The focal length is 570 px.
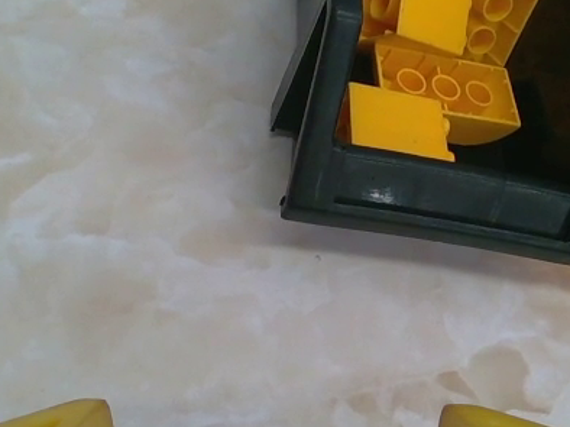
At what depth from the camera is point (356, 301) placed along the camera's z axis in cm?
21.1

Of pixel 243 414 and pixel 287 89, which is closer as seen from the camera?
pixel 243 414

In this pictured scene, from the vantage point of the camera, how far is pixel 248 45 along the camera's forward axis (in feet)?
0.841

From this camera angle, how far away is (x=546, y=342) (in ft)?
0.741

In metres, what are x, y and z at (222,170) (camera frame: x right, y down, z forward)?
(-0.024, -0.017, 0.222)

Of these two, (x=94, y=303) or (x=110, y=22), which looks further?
(x=110, y=22)

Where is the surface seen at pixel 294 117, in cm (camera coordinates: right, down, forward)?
(0.4, -3.7, 22.0)

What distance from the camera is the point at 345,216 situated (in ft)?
0.624

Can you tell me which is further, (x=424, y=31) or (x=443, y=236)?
(x=424, y=31)

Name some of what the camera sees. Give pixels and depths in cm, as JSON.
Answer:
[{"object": "table", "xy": [36, 161], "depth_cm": 20.2}, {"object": "black bin", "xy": [440, 203], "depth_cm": 19.8}]

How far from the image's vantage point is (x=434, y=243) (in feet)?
0.765

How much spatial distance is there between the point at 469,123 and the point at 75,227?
15.9cm

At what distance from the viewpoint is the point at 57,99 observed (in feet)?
0.709

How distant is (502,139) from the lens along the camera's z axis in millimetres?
265

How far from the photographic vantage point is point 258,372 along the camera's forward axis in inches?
7.41

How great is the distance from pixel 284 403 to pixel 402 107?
0.115m

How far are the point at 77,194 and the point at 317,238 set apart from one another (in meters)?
0.090

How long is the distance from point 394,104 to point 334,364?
97 mm
